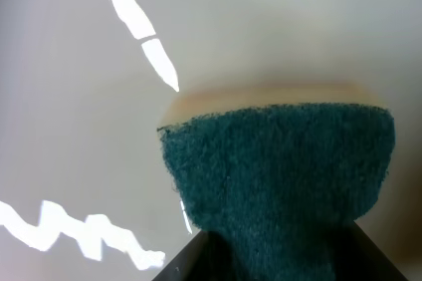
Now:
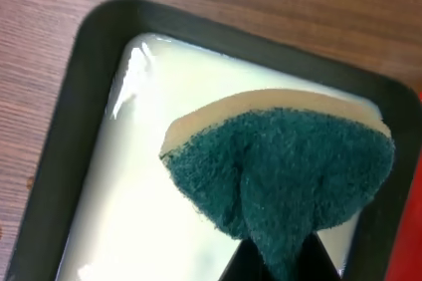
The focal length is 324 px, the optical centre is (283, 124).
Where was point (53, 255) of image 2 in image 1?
out of view
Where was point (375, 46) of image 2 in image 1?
out of view
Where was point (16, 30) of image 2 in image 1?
out of view
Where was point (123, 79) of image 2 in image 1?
out of view
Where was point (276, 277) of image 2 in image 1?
on the gripper
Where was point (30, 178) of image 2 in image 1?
out of view
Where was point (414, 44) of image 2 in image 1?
out of view
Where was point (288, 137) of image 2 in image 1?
moved
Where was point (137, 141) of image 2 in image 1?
out of view
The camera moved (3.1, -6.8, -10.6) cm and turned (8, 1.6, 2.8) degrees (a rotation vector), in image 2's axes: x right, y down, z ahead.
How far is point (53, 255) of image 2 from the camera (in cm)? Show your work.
Match in image 1: out of view, so can't triangulate
Depth ≈ 18.3 cm
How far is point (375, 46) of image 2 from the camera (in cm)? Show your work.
Match in image 1: out of view, so can't triangulate
Depth ≈ 21.8 cm
